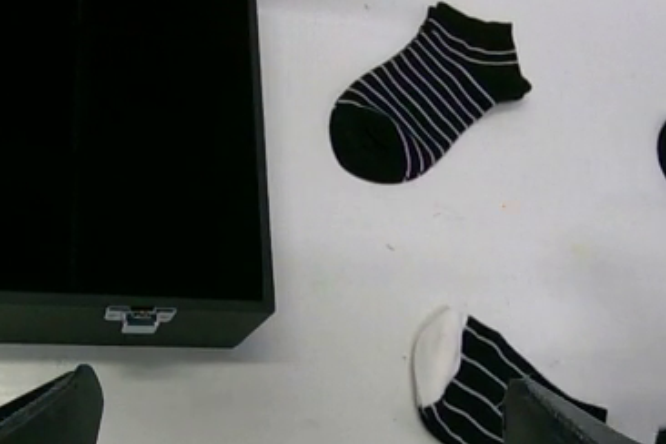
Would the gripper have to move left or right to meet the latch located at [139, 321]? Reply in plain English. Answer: With respect to the fingers, the latch located at [139, 321] is located on the left.
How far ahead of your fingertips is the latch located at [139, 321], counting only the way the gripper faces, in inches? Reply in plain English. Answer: In the gripper's forward direction, the gap from the tips to the latch located at [139, 321] measures 4.7 inches.
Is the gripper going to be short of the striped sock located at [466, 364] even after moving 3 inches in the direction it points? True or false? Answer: True
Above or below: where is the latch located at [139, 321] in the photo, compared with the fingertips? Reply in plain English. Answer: In the photo, the latch located at [139, 321] is above the fingertips.
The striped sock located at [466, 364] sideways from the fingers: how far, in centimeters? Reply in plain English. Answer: Measured left/right from the fingertips, the striped sock located at [466, 364] sits 9.5 centimeters to the right.
